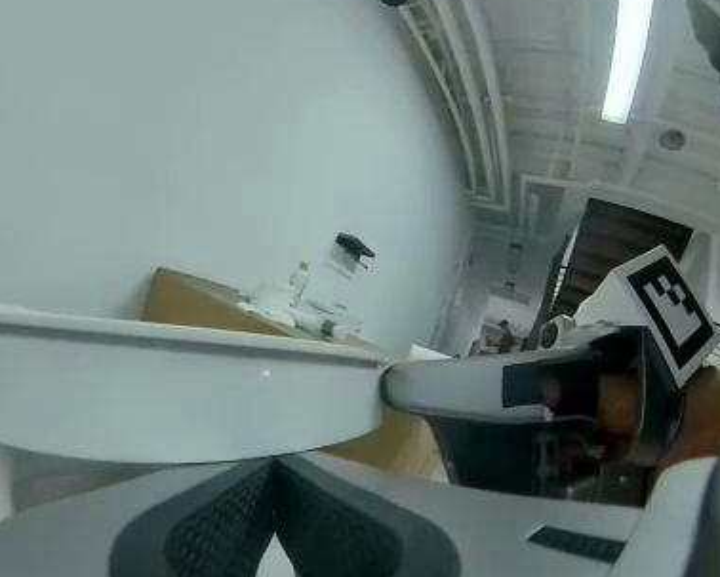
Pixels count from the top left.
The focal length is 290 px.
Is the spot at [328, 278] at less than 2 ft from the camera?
No
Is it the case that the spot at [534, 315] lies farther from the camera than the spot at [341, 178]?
Yes
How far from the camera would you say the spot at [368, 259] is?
5.9 ft
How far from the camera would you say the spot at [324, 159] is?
4.1 ft
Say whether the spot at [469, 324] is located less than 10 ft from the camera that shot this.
No
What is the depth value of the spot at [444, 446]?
0.5 ft
